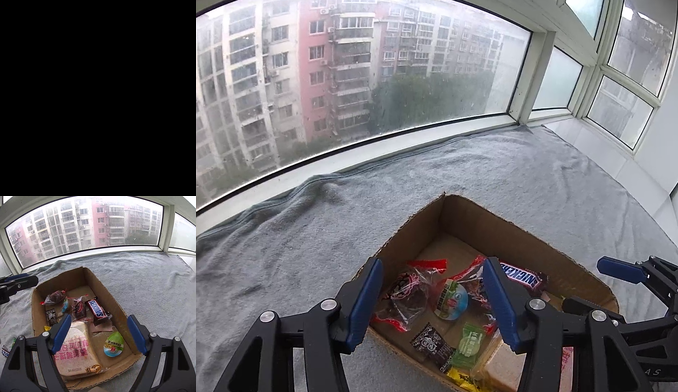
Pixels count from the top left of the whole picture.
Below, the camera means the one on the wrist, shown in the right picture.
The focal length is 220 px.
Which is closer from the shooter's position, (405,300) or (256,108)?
(405,300)

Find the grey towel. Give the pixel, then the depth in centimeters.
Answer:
[294, 246], 23.1 centimeters

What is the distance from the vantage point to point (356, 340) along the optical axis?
63mm

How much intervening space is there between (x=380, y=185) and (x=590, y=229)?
15.40 inches

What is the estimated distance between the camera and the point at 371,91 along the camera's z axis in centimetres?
32.8

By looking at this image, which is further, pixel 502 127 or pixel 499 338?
pixel 502 127

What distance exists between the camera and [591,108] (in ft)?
3.260

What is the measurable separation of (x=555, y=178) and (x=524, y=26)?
0.404 m

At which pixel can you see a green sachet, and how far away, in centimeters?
(469,343), 18.0 centimeters

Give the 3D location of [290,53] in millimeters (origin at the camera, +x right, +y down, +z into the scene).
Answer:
(-191, -192, 197)

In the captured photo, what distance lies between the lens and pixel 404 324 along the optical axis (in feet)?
0.525

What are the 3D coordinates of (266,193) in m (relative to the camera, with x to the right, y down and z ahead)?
(-0.259, -0.006, 0.262)

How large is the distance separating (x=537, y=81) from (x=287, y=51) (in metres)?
0.621

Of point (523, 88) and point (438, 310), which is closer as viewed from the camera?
point (438, 310)

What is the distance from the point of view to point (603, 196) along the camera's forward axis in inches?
17.67

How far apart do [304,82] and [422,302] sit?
31.6cm

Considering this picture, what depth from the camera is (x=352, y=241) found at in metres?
0.256

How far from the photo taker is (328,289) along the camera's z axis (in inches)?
8.04

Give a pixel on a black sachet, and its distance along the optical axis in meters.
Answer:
(431, 343), 0.170 meters

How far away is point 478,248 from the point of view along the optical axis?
10.62 inches

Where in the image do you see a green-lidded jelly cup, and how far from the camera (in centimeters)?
(452, 300), 19.5 centimeters

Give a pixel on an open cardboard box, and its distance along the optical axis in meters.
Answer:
(491, 228), 0.250 meters
